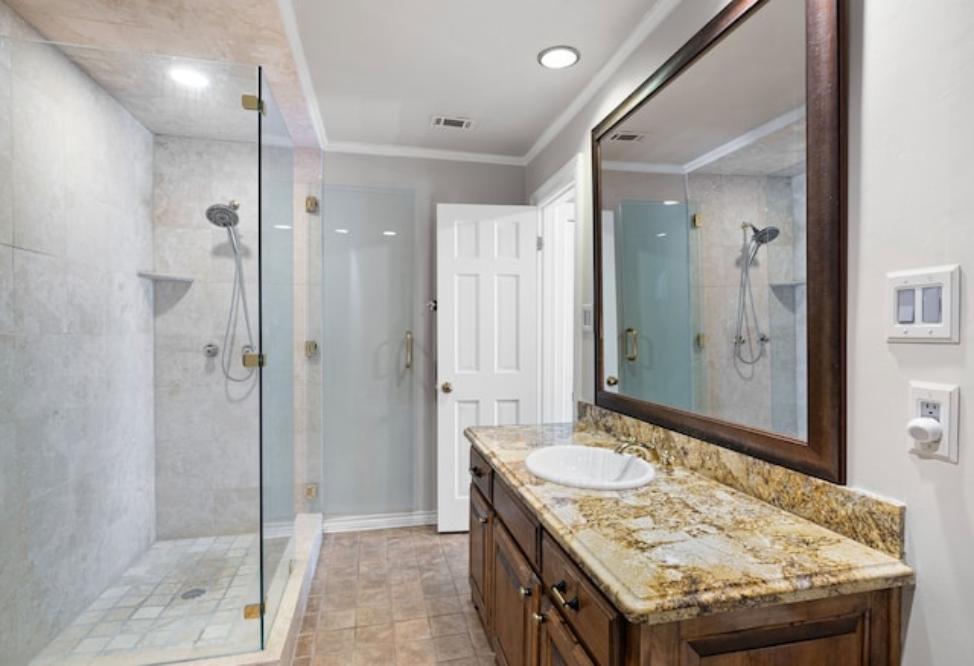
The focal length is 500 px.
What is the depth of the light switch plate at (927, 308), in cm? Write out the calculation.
Edge pixels: (923, 268), (923, 343)
Physical size ≈ 14.1 cm
Apparent size = 343 − 268 = 75 px
Distance from the camera = focal length × physical size ÷ apparent size = 500 × 14.1 ÷ 75 = 94.0 cm
